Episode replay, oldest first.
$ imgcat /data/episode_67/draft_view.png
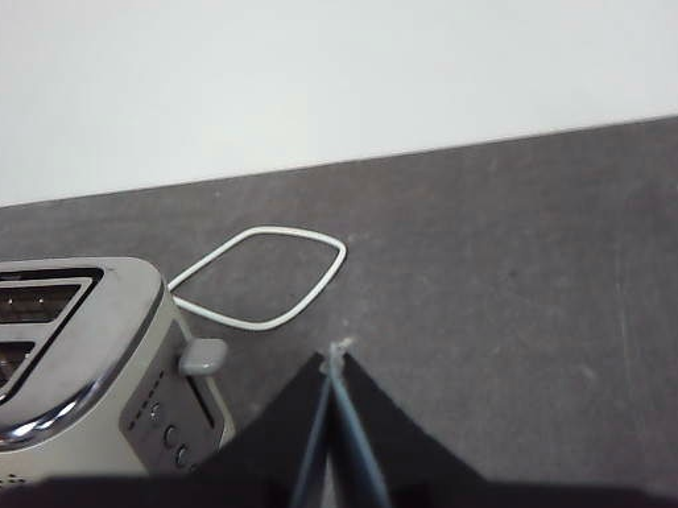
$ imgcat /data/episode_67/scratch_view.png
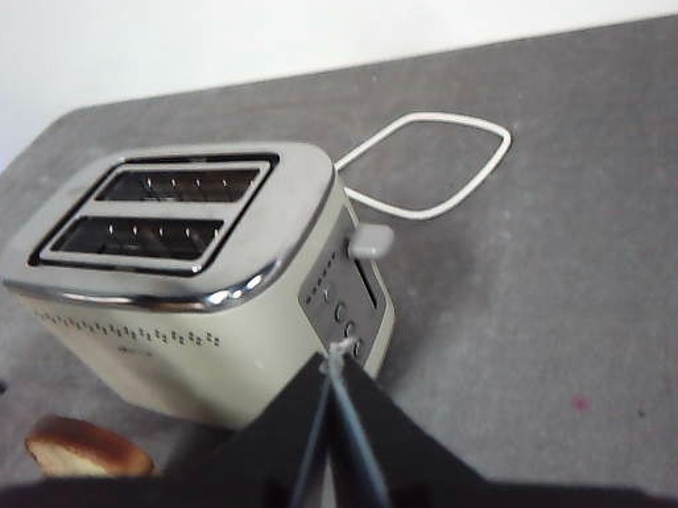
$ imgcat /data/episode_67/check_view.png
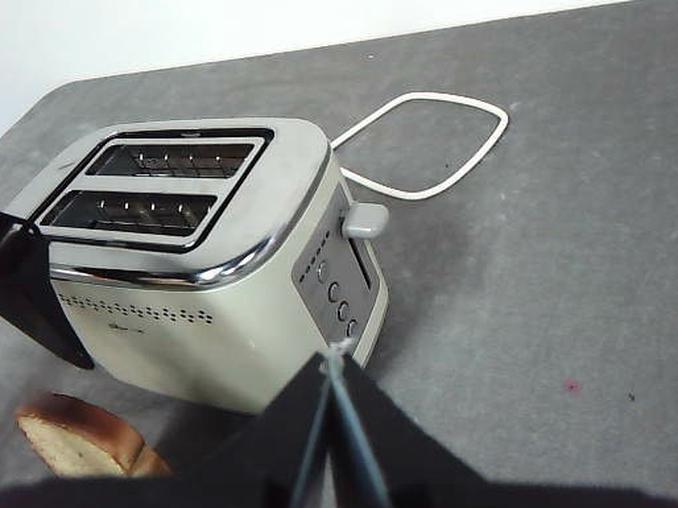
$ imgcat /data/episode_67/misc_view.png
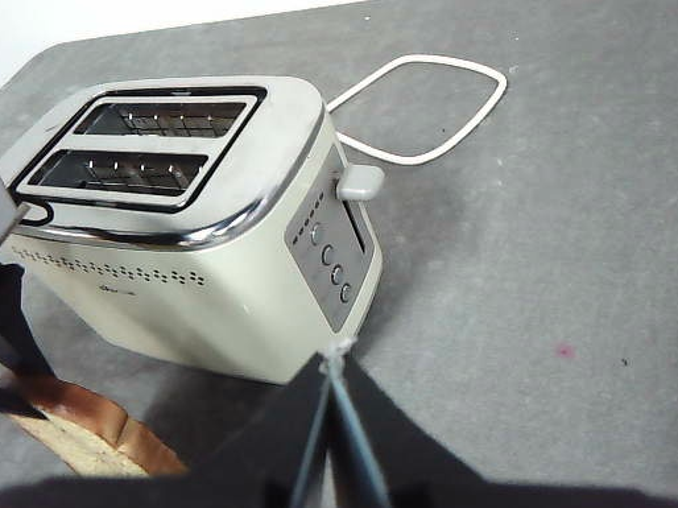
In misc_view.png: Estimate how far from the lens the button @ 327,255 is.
Looks like 38.7 cm.

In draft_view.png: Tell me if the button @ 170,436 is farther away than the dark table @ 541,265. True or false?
False

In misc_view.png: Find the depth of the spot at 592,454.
That's 36.1 cm.

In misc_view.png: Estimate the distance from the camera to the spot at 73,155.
That's 42.2 cm.

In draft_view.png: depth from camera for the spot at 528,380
Somewhere near 47.7 cm.

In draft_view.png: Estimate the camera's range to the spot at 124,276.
Estimated at 38.6 cm.

